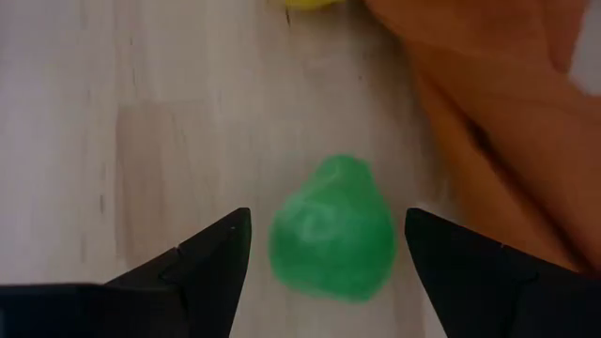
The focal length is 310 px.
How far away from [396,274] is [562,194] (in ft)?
0.257

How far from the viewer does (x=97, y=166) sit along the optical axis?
147 mm

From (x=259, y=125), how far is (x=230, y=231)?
76mm

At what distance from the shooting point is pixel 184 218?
0.146m

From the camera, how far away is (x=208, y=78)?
0.150 meters

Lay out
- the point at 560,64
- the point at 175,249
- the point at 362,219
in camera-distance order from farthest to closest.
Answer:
the point at 560,64
the point at 362,219
the point at 175,249

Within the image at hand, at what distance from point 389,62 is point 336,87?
0.030m

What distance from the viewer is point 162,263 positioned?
65 mm

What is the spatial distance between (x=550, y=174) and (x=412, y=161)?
55 mm

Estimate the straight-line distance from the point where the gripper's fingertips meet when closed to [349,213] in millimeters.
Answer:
8

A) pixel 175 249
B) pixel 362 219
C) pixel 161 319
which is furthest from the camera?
pixel 362 219

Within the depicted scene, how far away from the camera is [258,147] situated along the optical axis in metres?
0.149

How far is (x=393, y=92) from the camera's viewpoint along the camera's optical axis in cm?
15.1

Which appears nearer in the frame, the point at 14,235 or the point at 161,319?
the point at 161,319

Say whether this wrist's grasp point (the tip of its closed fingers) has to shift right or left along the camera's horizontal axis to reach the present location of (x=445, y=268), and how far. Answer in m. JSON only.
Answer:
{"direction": "right", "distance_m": 0.029}

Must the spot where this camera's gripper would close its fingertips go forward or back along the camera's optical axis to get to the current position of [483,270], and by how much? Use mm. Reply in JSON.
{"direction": "back", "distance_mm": 41}

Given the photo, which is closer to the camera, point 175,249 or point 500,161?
point 175,249

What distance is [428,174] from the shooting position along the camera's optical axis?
149 mm

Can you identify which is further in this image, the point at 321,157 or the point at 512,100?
the point at 321,157

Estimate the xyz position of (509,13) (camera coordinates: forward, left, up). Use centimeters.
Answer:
(12.9, -8.9, 6.8)

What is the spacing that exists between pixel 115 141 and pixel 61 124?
28 mm

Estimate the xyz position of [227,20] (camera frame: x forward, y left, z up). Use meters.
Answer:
(0.152, 0.038, 0.076)

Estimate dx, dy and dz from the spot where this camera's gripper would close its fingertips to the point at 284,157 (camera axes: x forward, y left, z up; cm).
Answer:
(3.9, 1.9, 2.6)

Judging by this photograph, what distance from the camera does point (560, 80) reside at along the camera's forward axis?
4.85 inches

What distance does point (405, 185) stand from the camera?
0.149 meters

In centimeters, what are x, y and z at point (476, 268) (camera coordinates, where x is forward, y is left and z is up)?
(7.0, -4.1, -2.2)

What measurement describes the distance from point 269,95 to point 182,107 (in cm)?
4.3
